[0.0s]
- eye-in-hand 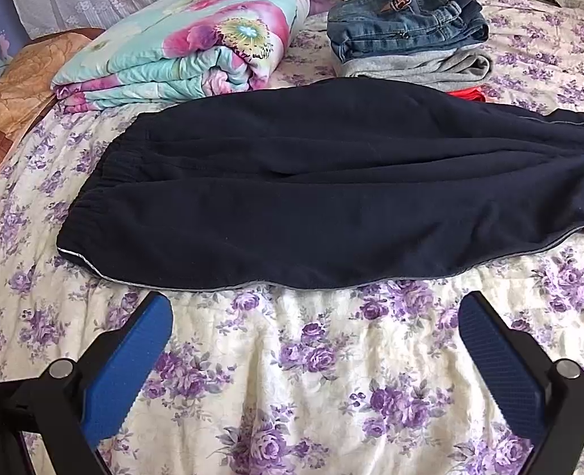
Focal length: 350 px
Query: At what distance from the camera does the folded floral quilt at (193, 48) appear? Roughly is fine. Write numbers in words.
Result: forty-four centimetres
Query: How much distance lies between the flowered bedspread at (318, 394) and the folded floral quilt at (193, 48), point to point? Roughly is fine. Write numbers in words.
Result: forty-seven centimetres
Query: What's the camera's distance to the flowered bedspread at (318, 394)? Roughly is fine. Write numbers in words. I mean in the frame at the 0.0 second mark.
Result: twenty-one centimetres
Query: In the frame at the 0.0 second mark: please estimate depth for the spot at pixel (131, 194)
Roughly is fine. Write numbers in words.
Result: thirty centimetres
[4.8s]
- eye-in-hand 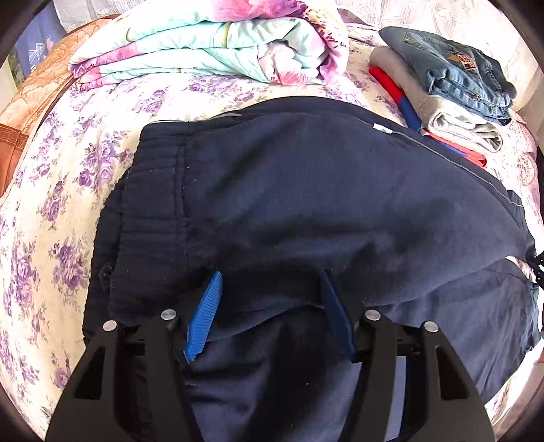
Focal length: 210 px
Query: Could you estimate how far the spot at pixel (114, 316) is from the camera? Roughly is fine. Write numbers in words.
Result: eight centimetres
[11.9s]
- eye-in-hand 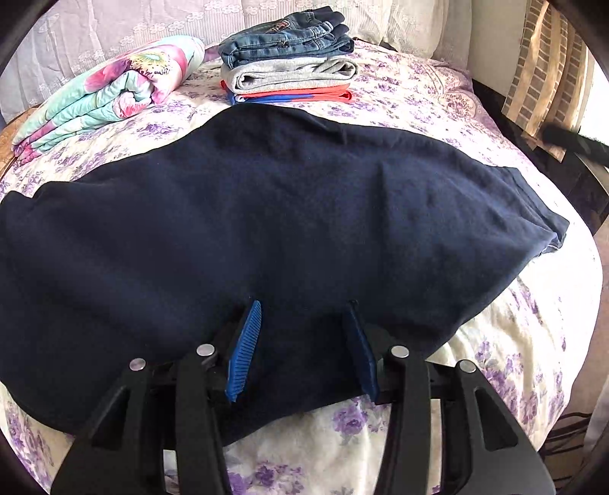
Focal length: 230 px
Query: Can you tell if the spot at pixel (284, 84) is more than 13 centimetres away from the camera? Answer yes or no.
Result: yes
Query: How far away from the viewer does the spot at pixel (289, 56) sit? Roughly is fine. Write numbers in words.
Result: twenty-eight centimetres
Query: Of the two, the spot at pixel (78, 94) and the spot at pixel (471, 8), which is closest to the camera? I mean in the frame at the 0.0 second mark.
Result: the spot at pixel (471, 8)
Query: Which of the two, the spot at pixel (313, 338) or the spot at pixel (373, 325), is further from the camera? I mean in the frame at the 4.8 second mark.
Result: the spot at pixel (313, 338)
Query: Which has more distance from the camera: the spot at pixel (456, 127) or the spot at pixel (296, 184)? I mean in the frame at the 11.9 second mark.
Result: the spot at pixel (456, 127)
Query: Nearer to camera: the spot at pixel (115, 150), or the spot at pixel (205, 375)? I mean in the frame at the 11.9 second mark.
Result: the spot at pixel (205, 375)
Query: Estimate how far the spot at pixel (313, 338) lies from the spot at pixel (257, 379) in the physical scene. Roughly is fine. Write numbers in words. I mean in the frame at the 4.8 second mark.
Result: four centimetres
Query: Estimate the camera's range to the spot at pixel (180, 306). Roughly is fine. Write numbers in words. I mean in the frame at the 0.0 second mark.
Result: twenty-five centimetres
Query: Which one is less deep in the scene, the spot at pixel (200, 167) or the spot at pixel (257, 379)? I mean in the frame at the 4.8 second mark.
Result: the spot at pixel (257, 379)
